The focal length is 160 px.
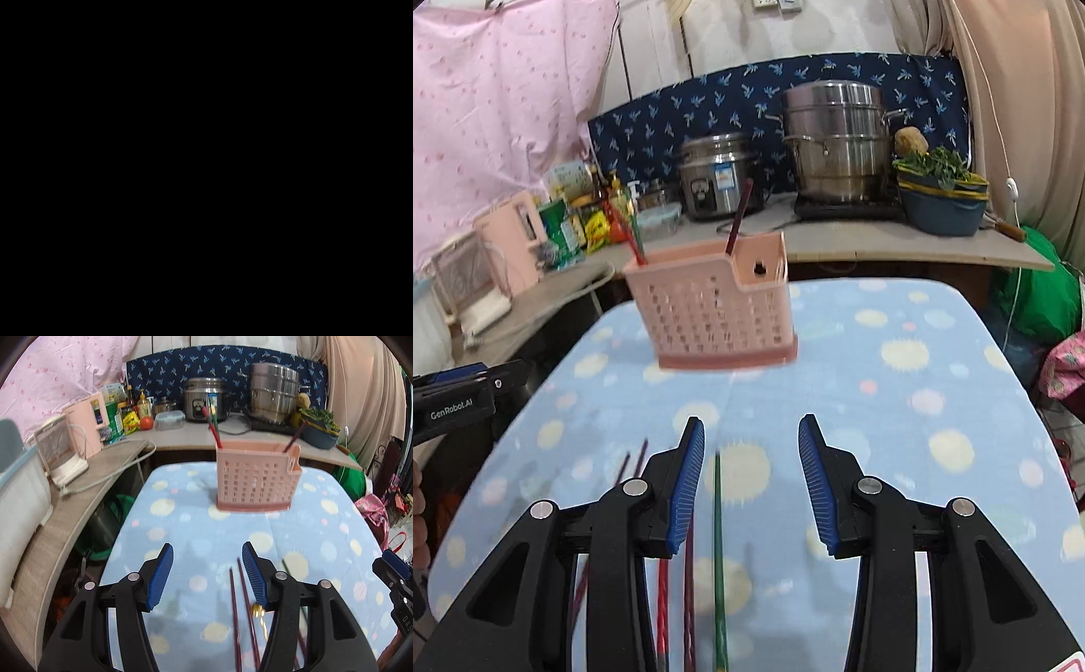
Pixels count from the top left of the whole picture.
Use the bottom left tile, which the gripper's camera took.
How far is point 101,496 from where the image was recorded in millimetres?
327

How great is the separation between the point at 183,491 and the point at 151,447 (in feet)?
0.937

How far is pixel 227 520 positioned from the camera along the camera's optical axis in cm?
34.0

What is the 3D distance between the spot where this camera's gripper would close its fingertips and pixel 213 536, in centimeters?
18.2

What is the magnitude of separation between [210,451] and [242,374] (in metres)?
0.714

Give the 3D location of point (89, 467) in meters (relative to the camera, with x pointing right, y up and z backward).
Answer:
(-0.400, 0.120, -0.421)

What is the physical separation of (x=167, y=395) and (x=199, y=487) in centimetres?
93.3

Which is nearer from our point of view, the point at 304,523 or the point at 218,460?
the point at 218,460

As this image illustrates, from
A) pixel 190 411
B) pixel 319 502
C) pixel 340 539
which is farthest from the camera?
pixel 190 411

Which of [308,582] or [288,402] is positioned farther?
[288,402]

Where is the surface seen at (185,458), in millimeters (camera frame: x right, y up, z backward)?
(-89, 182, -619)

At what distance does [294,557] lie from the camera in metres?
0.260

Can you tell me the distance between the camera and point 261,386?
0.564 metres

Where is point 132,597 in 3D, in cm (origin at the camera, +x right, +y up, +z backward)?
(-3.5, -4.4, -5.9)

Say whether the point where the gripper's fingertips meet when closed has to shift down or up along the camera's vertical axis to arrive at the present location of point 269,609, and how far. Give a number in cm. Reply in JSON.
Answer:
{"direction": "down", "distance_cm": 1.8}

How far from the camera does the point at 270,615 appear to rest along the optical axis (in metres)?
0.188

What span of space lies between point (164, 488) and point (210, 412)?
240mm

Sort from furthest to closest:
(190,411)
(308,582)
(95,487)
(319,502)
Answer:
(190,411) → (319,502) → (95,487) → (308,582)

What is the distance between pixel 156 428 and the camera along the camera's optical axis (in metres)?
0.756

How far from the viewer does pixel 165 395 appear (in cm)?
93.1

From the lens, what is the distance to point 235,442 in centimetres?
31.2

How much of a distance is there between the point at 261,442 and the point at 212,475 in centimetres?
19.9

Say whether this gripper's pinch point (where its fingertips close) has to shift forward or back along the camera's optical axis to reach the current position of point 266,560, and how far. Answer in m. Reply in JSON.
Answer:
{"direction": "back", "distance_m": 0.040}

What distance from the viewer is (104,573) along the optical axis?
0.242 m

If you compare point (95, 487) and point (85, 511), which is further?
point (95, 487)

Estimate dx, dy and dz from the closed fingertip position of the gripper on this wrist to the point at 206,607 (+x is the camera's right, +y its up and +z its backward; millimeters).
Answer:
(0, -126, -77)

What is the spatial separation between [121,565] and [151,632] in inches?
5.59
